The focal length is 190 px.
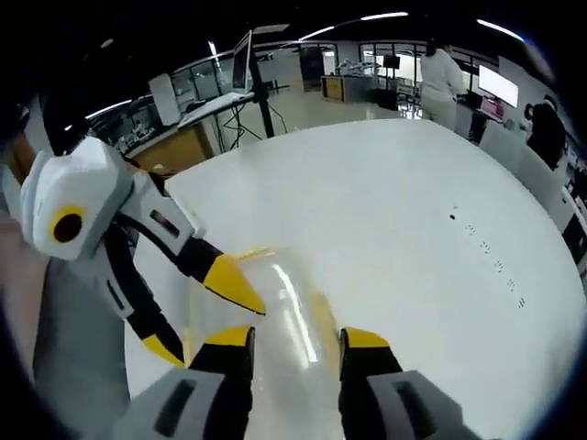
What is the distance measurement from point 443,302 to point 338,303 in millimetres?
135

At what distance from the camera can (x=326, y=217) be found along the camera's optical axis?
28.9cm

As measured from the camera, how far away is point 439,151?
0.42m

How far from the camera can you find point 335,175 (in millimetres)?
360

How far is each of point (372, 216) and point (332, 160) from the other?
0.19 meters

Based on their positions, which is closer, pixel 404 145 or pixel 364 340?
pixel 364 340

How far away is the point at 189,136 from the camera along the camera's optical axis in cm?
138.2

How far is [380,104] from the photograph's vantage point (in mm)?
3161

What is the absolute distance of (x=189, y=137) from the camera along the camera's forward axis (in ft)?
4.55

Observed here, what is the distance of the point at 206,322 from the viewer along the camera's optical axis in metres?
0.20

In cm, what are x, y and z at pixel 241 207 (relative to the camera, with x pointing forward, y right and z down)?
(33.0, -9.4, -5.0)

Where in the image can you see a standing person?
[440,78]

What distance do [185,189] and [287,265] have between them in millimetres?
349

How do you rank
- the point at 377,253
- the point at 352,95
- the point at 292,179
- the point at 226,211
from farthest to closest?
the point at 352,95 > the point at 292,179 > the point at 226,211 > the point at 377,253

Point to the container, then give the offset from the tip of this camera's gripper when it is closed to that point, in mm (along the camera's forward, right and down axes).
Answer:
(289, 293), offset (89, -18, 12)

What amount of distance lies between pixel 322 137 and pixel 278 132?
2.25m

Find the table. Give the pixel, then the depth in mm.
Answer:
(385, 202), 296 mm

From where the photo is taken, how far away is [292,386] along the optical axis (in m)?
0.15

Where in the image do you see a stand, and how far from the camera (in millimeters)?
[263, 103], 650 millimeters

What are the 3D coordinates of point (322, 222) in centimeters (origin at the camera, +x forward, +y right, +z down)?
(28.3, 4.1, -2.0)

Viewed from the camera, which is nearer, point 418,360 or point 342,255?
point 418,360
